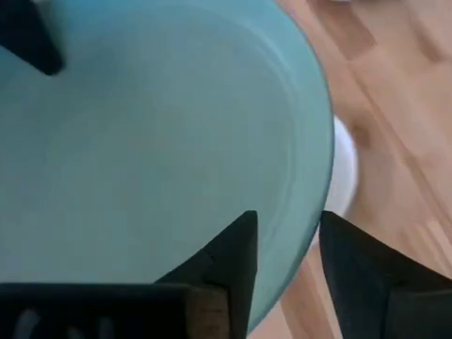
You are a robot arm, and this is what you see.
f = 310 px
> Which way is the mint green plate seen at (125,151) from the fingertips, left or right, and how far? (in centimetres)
left by 8.7 cm
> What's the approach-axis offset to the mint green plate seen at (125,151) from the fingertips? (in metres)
0.064 m
